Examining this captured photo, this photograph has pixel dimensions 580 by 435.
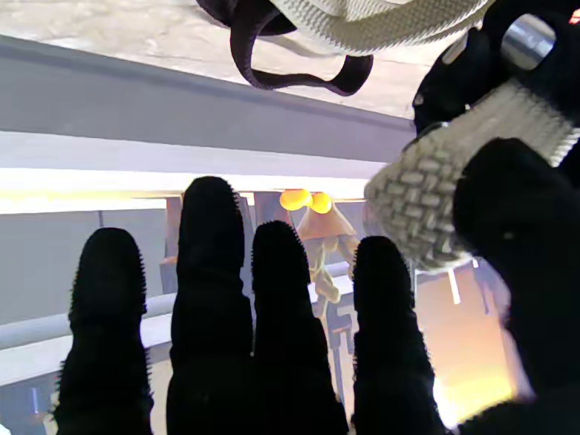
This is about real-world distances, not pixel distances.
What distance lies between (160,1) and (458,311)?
769mm

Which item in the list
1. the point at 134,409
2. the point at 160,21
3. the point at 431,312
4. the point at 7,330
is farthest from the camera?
the point at 431,312

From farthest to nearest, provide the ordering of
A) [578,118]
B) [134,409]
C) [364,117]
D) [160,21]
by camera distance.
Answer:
[364,117] > [160,21] > [578,118] > [134,409]

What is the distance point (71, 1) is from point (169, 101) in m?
0.15

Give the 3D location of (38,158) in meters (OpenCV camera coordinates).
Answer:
(-0.218, -0.051, 0.347)

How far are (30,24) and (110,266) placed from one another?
32.6 cm

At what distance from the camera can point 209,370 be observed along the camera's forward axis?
0.287 ft

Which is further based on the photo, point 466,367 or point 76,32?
point 466,367

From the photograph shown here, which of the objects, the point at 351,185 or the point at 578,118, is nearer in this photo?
the point at 578,118

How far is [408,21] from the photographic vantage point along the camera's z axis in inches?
11.12

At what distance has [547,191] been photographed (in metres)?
0.07

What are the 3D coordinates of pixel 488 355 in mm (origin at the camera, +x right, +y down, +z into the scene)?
(436, 305, 888)

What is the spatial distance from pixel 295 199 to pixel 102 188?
0.25m

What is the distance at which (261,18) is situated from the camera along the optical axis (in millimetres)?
263

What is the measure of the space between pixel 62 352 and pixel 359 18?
0.35 metres

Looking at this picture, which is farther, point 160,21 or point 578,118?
point 160,21

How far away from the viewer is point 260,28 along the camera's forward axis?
0.886 ft

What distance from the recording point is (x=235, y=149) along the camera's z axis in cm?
49.0

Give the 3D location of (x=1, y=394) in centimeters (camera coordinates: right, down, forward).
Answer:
(-21.8, 13.4, 29.8)

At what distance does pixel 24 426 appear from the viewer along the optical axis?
0.30 m

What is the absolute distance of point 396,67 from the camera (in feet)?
1.58

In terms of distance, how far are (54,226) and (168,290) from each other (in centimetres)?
11.8

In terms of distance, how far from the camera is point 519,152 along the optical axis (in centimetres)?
8.1
